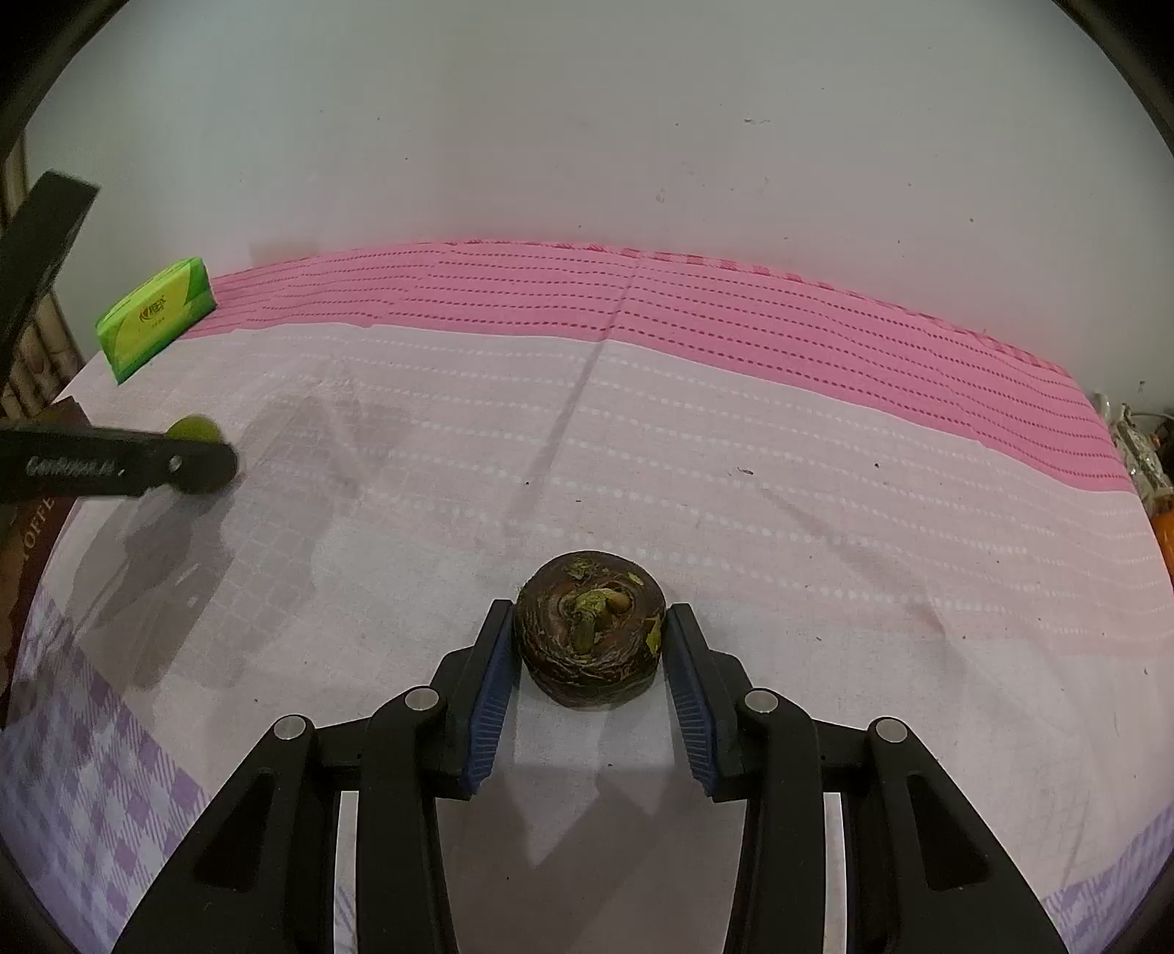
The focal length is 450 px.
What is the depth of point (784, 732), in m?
0.066
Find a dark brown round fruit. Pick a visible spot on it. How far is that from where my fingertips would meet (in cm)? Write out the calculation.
Where the fingertips would meet: pixel (592, 622), depth ≈ 12.9 cm
Dark brown round fruit: pixel (588, 617), depth ≈ 10.5 cm
Ahead = object depth − fingertip depth = 10.5 − 12.9 = -2.4 cm
Right of the fingertips ≈ -0.1 cm
Down from the fingertips ≈ -0.8 cm
Total distance = √(ahead² + right² + down²) = √((-2.4)² + (-0.1)² + (-0.8)²) = 2.5 cm
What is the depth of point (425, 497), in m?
0.159
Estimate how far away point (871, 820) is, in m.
0.049
